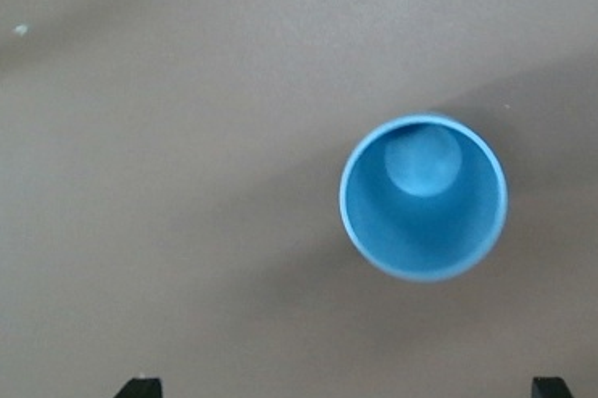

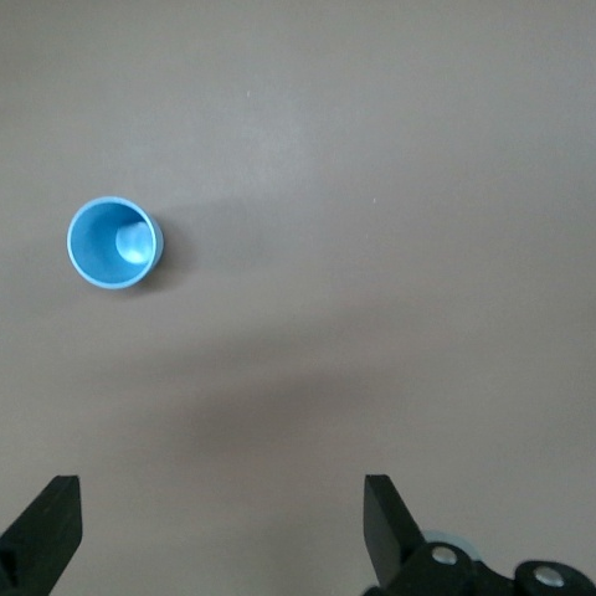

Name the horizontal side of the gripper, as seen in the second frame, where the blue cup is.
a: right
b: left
b
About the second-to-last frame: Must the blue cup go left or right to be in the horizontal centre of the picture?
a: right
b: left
b
